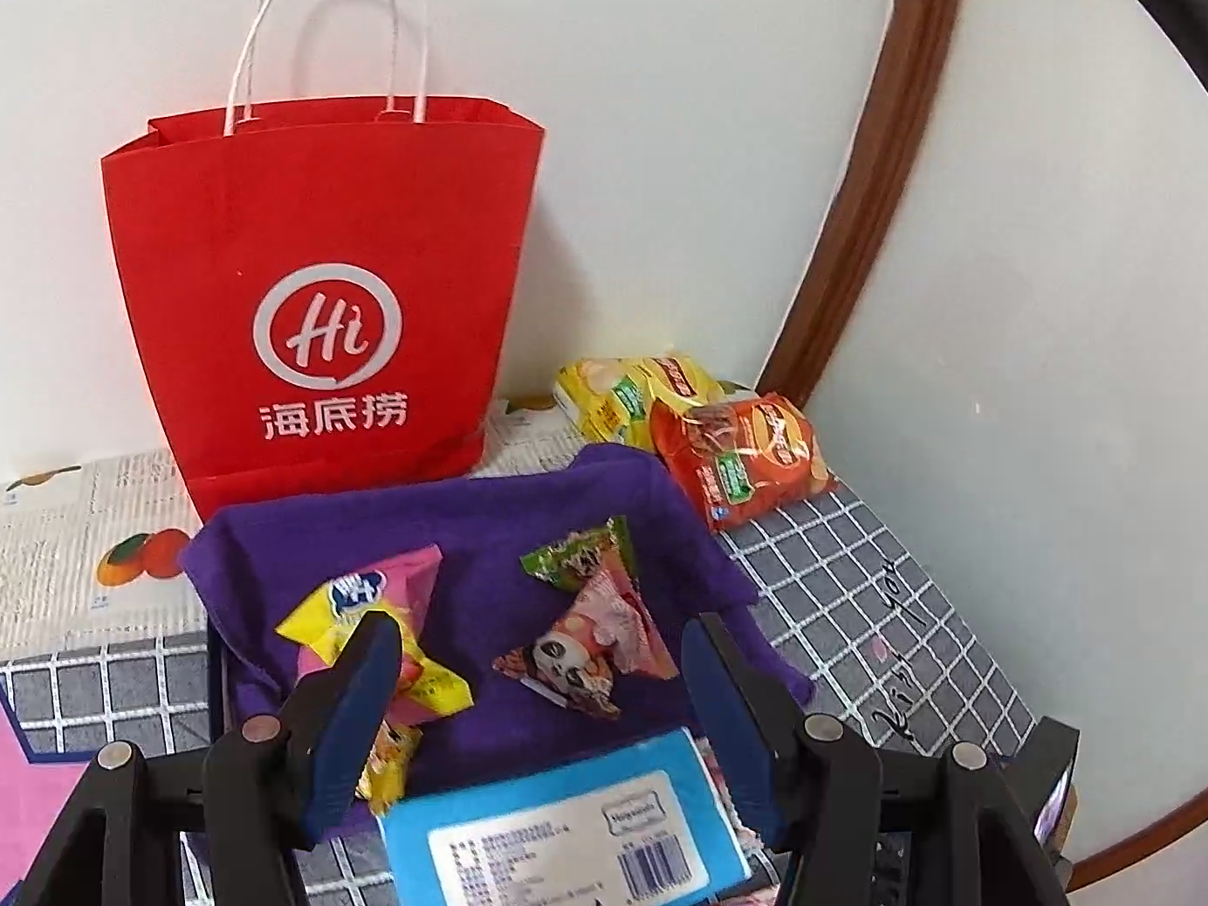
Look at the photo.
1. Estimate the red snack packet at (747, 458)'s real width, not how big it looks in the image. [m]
0.101 m.
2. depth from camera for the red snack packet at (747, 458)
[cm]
43.1 cm.
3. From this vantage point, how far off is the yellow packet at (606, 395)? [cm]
46.3 cm.
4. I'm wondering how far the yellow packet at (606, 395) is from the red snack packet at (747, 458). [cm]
13.5 cm.
